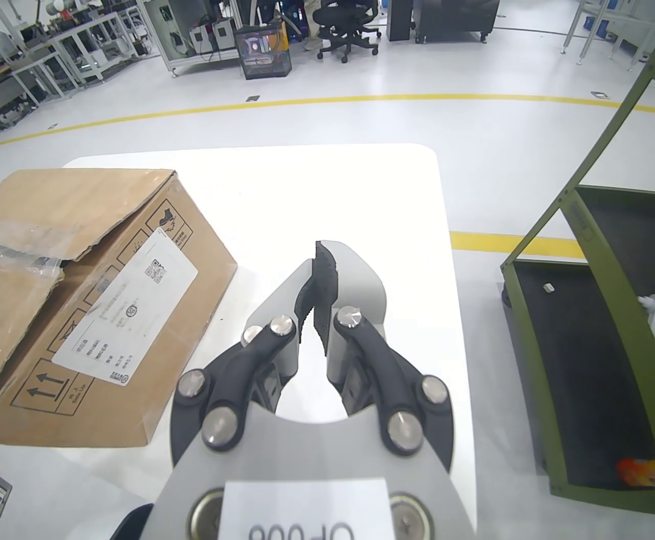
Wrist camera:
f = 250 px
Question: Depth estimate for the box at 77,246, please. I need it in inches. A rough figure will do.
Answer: 7

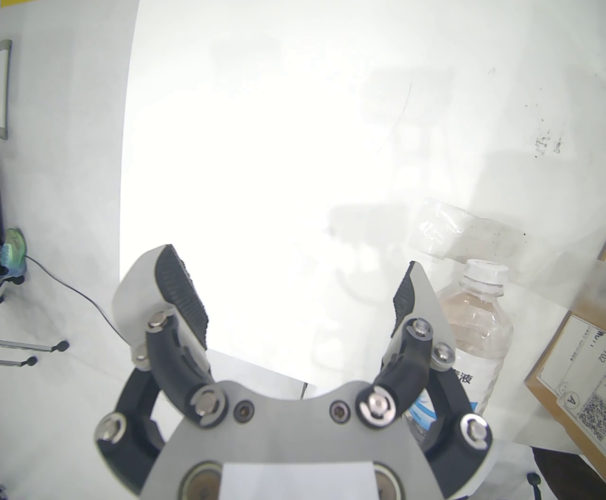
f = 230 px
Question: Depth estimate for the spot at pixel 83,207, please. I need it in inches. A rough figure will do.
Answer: 40

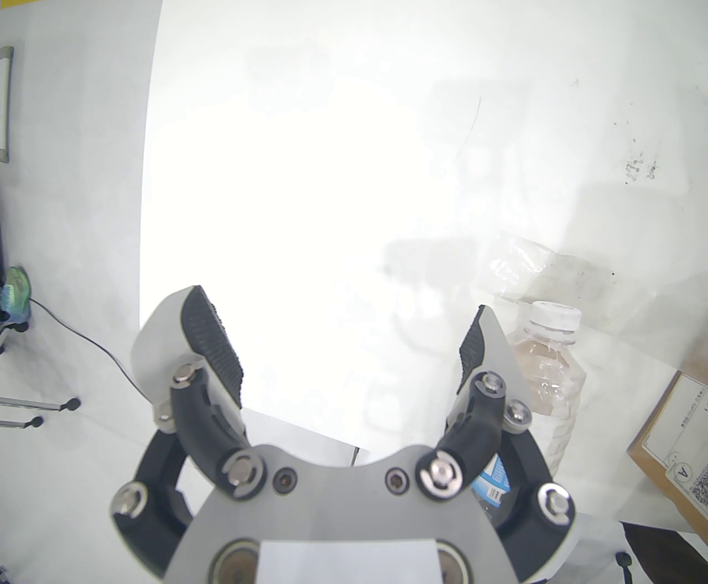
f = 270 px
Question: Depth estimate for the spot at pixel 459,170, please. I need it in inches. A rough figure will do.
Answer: 8

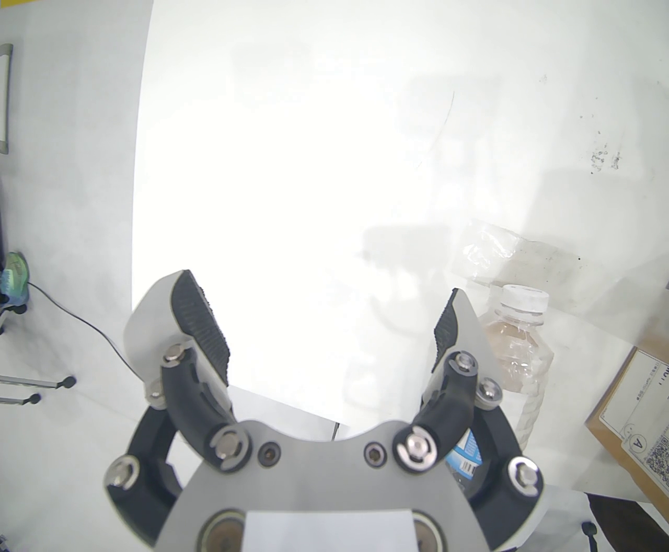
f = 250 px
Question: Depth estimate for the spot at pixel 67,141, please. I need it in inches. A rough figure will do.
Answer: 38

